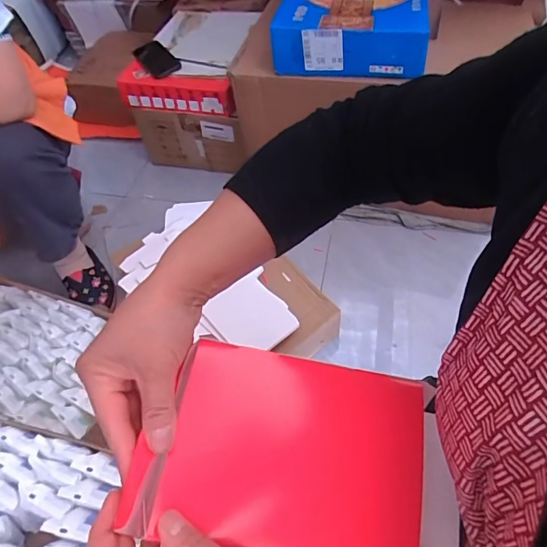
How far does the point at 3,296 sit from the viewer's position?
964 millimetres

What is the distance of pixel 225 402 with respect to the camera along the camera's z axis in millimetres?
558

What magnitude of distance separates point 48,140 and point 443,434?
0.738 meters

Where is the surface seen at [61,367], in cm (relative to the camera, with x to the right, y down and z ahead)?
(-39.6, 17.5, 84.0)

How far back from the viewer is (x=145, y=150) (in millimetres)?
1345

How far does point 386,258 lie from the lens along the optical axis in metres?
0.983

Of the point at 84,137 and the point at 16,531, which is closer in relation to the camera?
the point at 16,531

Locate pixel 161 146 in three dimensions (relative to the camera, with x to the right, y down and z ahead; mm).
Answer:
(-327, -385, 1252)

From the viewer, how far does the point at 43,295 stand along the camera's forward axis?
93.9 centimetres

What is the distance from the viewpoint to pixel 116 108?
1367mm

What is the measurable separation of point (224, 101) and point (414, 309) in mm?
712

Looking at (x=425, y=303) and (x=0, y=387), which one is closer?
(x=0, y=387)

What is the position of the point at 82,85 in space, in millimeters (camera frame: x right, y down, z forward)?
(-586, -590, 1320)

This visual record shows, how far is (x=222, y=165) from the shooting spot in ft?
4.042

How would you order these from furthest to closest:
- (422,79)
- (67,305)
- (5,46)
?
(67,305)
(5,46)
(422,79)

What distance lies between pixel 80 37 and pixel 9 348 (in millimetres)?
1344

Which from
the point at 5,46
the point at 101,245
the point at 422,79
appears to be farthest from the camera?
the point at 101,245

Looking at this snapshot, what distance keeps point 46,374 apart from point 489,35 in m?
1.320

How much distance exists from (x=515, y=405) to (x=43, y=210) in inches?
29.95

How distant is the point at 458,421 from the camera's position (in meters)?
0.227

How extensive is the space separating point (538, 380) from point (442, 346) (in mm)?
817

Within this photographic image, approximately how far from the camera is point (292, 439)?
443mm

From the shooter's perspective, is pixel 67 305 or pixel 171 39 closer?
pixel 67 305
